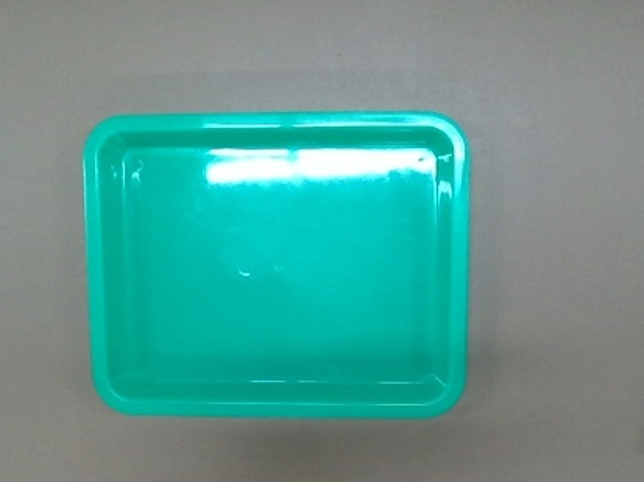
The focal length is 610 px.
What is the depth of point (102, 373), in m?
0.540
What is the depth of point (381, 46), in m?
0.526
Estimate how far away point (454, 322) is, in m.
0.525
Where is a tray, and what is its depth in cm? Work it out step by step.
Pixel: (279, 256)
Opposite edges: (88, 265), (467, 265)
Apparent span = 467 - 88 = 379 px
Real span ≈ 33.0 cm
Distance = focal length · real span / apparent span = 610 · 33.0 / 379 = 53.1 cm
